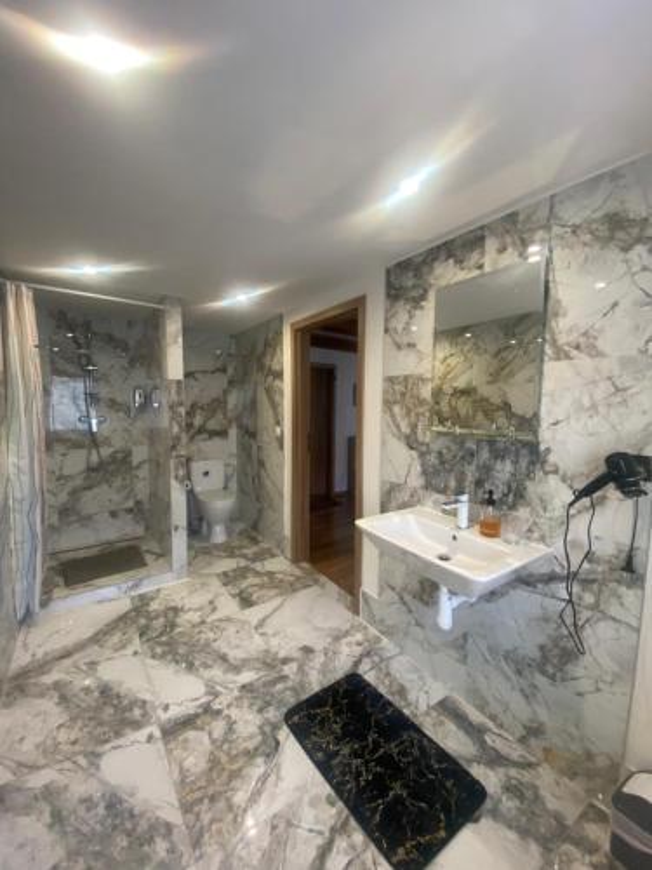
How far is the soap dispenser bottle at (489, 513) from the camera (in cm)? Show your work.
Endpoints: (489, 488), (489, 538)
Actual size ≈ 21.9 cm
Apparent size = 538 - 488 = 50 px
Focal length ≈ 360 px
Depth = focal length × actual size / apparent size = 360 × 21.9 / 50 = 157.7 cm
